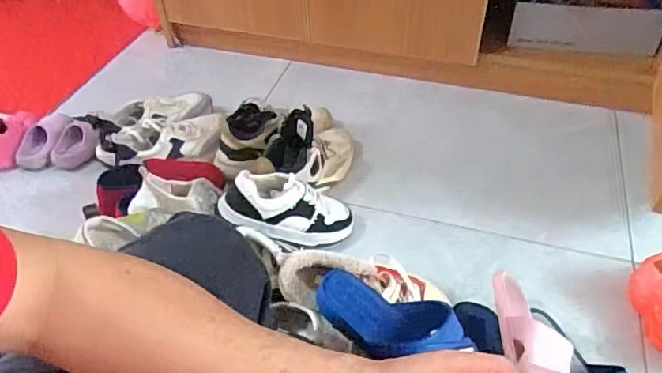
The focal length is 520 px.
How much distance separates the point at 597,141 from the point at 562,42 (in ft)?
0.839

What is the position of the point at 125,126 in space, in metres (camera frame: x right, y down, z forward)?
(-0.436, -0.128, 1.105)

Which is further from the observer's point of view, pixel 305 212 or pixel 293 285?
pixel 305 212

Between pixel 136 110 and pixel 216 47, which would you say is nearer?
pixel 136 110

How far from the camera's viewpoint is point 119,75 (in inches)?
63.12

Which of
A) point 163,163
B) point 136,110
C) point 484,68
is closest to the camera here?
point 163,163

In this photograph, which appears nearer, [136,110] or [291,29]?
[136,110]

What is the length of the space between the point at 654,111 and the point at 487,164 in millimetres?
369

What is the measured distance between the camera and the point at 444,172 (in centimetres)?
110.7

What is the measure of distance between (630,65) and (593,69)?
0.247ft

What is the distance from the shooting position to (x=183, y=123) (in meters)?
1.092

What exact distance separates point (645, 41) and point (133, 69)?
1.373 m

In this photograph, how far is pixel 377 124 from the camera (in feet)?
4.031

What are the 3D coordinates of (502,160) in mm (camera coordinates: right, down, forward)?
(373, -58, 1133)

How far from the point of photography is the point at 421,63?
4.281 feet

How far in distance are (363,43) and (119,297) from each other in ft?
3.649

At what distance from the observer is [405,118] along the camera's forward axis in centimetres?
123.7

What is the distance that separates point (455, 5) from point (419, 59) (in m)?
0.161

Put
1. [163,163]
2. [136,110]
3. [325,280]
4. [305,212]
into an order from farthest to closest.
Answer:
[136,110]
[163,163]
[305,212]
[325,280]

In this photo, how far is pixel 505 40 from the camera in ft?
4.042

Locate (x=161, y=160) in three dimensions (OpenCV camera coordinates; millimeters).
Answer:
(-327, -49, 1005)

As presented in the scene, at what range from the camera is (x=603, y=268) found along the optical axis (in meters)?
0.887

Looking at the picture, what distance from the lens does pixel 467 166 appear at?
1.122m
